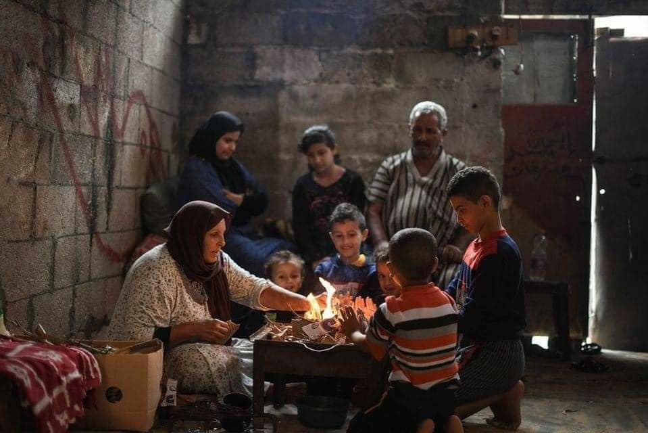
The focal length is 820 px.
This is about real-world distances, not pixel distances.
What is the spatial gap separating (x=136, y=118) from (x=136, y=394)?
3002mm

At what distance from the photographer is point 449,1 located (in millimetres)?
7598

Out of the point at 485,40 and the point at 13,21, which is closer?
the point at 13,21

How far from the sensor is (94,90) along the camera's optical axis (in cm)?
552

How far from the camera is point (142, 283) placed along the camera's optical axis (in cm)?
457

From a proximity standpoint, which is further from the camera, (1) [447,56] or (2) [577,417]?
(1) [447,56]

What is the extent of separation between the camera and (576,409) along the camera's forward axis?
5.12m

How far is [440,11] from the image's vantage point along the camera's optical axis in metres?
7.61

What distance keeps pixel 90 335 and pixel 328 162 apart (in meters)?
2.42

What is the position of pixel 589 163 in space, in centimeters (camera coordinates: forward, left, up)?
(766, -250, 50)

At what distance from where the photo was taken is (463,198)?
4344 mm

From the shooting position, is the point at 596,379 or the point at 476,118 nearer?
the point at 596,379

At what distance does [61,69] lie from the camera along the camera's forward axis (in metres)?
4.99

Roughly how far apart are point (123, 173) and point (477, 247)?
295 cm

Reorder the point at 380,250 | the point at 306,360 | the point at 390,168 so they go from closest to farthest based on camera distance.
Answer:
the point at 306,360 → the point at 380,250 → the point at 390,168

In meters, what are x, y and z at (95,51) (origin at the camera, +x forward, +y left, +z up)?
(5.51, 1.54, 1.11)

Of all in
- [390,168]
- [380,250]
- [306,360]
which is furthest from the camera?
[390,168]

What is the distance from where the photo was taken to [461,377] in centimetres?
437

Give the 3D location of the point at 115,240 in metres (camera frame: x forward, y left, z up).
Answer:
(6.07, 1.55, -0.18)

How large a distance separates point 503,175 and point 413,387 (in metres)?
4.33

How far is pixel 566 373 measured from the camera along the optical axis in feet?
21.3

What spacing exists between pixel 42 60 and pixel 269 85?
318 cm

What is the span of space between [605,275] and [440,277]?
2.29 meters
